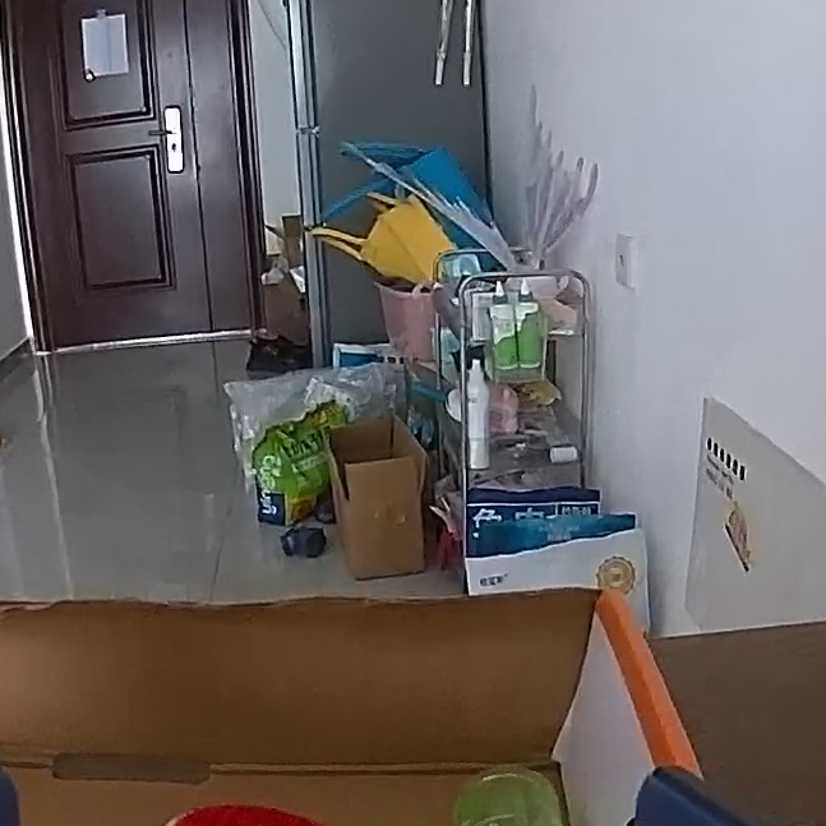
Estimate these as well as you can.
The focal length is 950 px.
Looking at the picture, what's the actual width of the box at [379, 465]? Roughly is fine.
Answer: About 0.2 m.
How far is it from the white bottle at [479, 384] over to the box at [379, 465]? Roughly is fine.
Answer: Roughly 0.3 m.
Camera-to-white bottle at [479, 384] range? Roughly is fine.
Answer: It's 1.8 m away.
